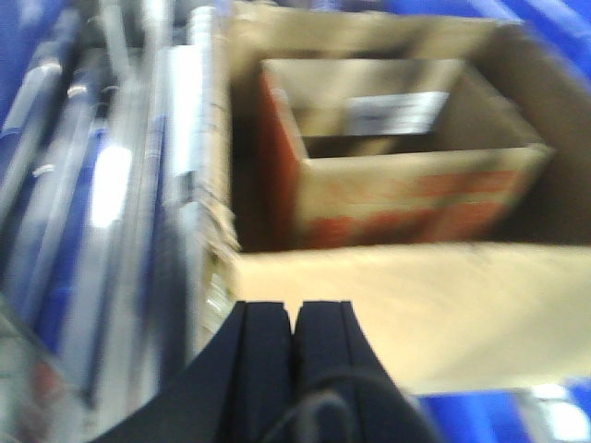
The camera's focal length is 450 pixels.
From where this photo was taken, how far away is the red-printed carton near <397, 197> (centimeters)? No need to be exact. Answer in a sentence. The red-printed carton near <397, 197> sits 34cm from the camera.
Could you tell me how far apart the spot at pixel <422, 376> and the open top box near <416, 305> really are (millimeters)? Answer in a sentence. A straight line from the spot at pixel <422, 376> to the open top box near <416, 305> would be 88mm long.
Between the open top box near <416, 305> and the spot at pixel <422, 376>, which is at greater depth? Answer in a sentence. In terms of distance to the camera, between the open top box near <416, 305> and the spot at pixel <422, 376> the larger belongs to the spot at pixel <422, 376>.
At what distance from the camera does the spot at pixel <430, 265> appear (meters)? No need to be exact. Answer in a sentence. The spot at pixel <430, 265> is at a depth of 0.23m.
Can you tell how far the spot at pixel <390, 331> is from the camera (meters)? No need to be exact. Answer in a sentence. The estimated depth of the spot at pixel <390, 331> from the camera is 0.27m.
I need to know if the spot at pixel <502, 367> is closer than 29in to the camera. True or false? True
